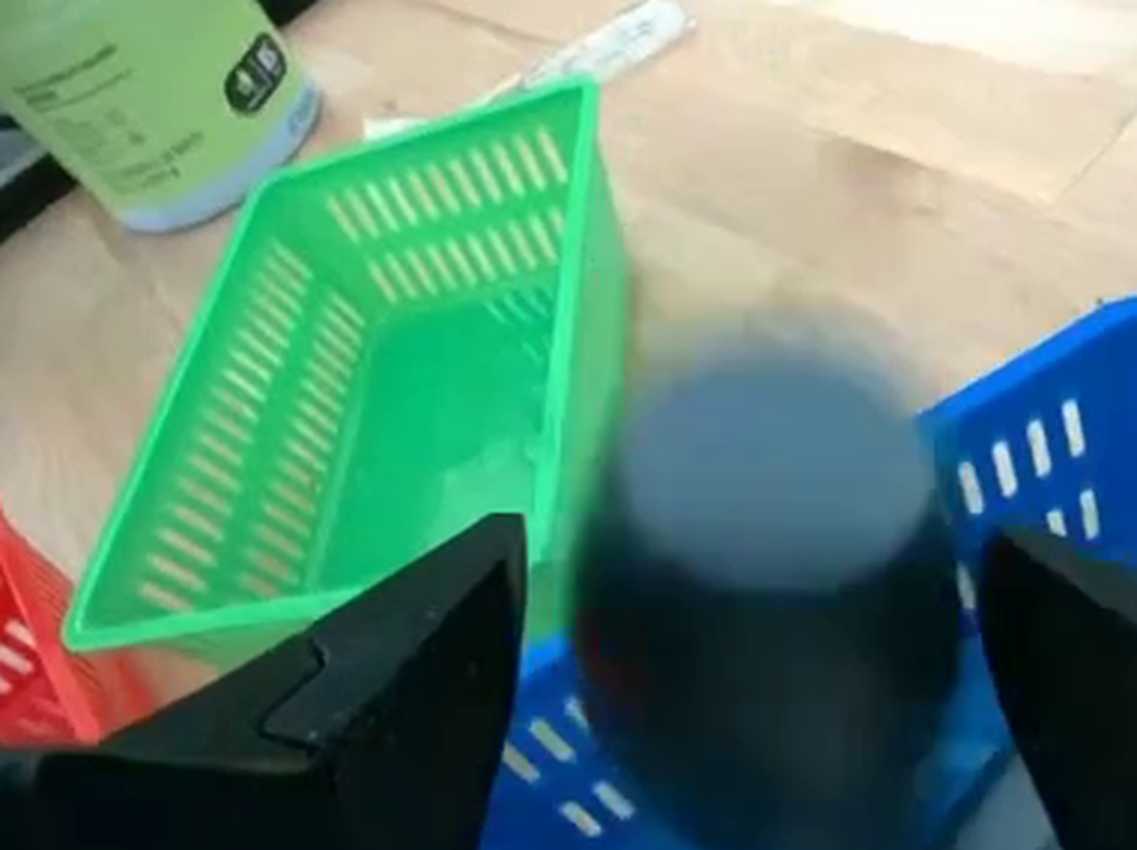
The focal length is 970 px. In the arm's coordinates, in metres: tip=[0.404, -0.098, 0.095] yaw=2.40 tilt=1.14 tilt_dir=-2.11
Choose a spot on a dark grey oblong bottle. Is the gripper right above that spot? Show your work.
Dark grey oblong bottle: pixel (771, 636)
Spot straight below the gripper: (743, 557)
Error right in the picture ≈ 0.002 m
Error up in the picture ≈ -0.010 m
Picture right, in the arm's axes = (cos(yaw), sin(yaw)) = (cos(2.40), sin(2.40)) = (-0.737, 0.675)
Picture up, in the arm's axes = (-sin(yaw), cos(yaw)) = (-0.675, -0.737)
Move = error right × picture right + error up × picture up = 0.002 × (-0.737, 0.675) + (-0.010) × (-0.675, -0.737) = (0.005, 0.009) m
Target = tip + move = (0.404, -0.098) + (0.005, 0.009) = (0.409, -0.089) m
Length of the move = √(0.005² + 0.009²) = 0.010 m
Lined up (within 0.02 m)? 0.010 < 0.02, so yes
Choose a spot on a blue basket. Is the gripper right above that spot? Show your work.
Blue basket: pixel (1135, 442)
Spot straight below the gripper: (743, 557)
Error right in the picture ≈ 0.053 m
Error up in the picture ≈ 0.043 m
Picture right, in the arm's axes = (cos(yaw), sin(yaw)) = (cos(2.40), sin(2.40)) = (-0.737, 0.675)
Picture up, in the arm's axes = (-sin(yaw), cos(yaw)) = (-0.675, -0.737)
Move = error right × picture right + error up × picture up = 0.053 × (-0.737, 0.675) + 0.043 × (-0.675, -0.737) = (-0.068, 0.004) m
Target = tip + move = (0.404, -0.098) + (-0.068, 0.004) = (0.336, -0.094) m
Length of the move = √((-0.068)² + 0.004²) = 0.068 m
Lined up (within 0.02 m)? 0.068 ≥ 0.02, so no
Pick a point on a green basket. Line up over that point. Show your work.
Green basket: pixel (392, 392)
Spot straight below the gripper: (743, 557)
Error right in the picture ≈ -0.135 m
Error up in the picture ≈ 0.145 m
Picture right, in the arm's axes = (cos(yaw), sin(yaw)) = (cos(2.40), sin(2.40)) = (-0.737, 0.675)
Picture up, in the arm's axes = (-sin(yaw), cos(yaw)) = (-0.675, -0.737)
Move = error right × picture right + error up × picture up = -0.135 × (-0.737, 0.675) + 0.145 × (-0.675, -0.737) = (0.002, -0.198) m
Target = tip + move = (0.404, -0.098) + (0.002, -0.198) = (0.406, -0.296) m
Length of the move = √(0.002² + (-0.198)²) = 0.198 m
Lined up to begin with (within 0.02 m)? 0.198 ≥ 0.02, so no
